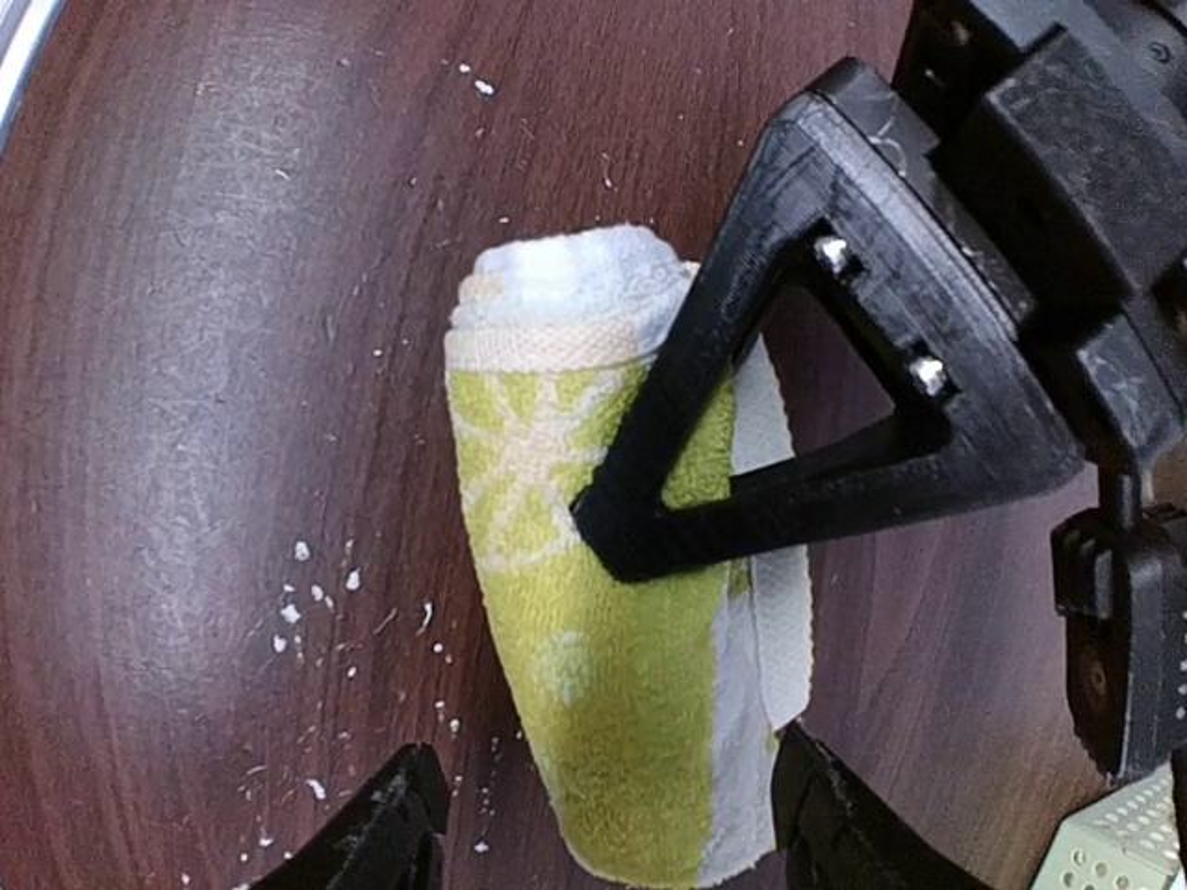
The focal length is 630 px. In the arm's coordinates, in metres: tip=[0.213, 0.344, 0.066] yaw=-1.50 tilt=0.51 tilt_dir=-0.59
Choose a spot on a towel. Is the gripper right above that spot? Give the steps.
Towel: at (657, 686)
Going straight down, the gripper lands at: (593, 750)
Gap right in the image ≈ 0.011 m
Gap up in the image ≈ 0.012 m
Image right, in the arm's axes = (cos(yaw), sin(yaw)) = (cos(-1.50), sin(-1.50)) = (0.071, -0.997)
Image up, in the arm's axes = (-sin(yaw), cos(yaw)) = (0.997, 0.071)
Move = gap right * image right + gap up * image up = 0.011 * (0.071, -0.997) + 0.012 * (0.997, 0.071) = (0.013, -0.010) m
Target = tip + move = (0.213, 0.344) + (0.013, -0.010) = (0.226, 0.334) m
Distance to move = sqrt(0.013^2 + (-0.010)^2) = 0.016 m
Lined up (within 0.02 m)? 0.016 < 0.02, so yes
